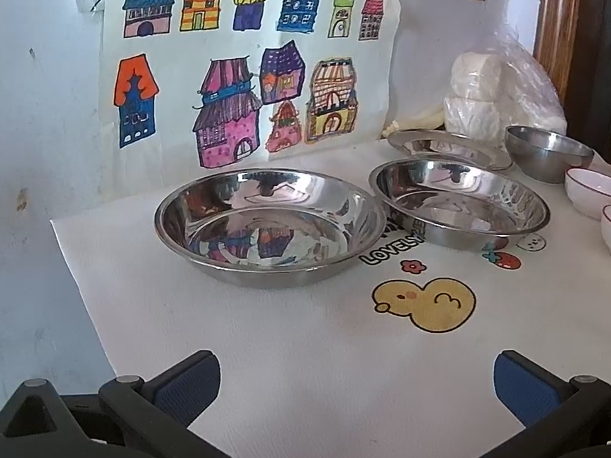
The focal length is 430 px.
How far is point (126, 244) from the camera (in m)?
0.289
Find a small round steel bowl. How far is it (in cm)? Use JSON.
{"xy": [265, 228], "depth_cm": 32.0}
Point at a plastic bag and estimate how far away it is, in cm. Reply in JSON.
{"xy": [499, 87], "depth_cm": 55.4}
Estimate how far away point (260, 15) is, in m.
0.370
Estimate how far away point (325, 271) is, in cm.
27.4
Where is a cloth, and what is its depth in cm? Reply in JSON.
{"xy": [328, 382], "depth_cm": 20.4}
